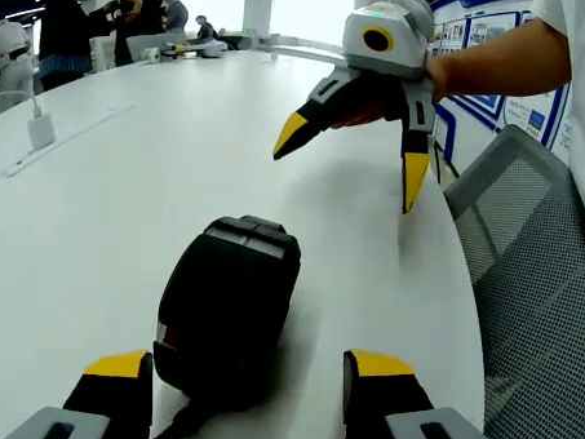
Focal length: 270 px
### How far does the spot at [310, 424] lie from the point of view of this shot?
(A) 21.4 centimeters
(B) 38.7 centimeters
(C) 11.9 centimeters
C

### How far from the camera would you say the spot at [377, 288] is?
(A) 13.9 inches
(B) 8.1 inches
B

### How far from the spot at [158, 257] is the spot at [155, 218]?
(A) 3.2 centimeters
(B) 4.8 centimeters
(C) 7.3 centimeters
B

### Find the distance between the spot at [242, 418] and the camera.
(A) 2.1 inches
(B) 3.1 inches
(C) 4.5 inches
C

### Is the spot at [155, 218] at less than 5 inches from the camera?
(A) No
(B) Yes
A

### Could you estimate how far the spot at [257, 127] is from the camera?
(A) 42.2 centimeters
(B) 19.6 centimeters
A

